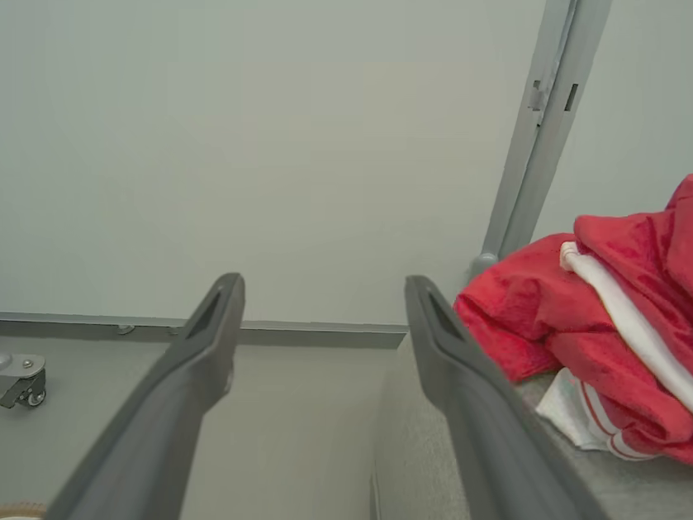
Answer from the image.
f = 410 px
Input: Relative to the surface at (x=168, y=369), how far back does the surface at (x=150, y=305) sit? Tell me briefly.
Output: The front-to-back separation from the surface at (x=168, y=369) back to the surface at (x=150, y=305) is 64.3cm.
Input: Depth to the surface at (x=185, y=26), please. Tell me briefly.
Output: The surface at (x=185, y=26) appears at a camera distance of 49.2cm.
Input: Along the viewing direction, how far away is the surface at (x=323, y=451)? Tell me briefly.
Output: Measured from the camera, the surface at (x=323, y=451) is 62.1cm away.
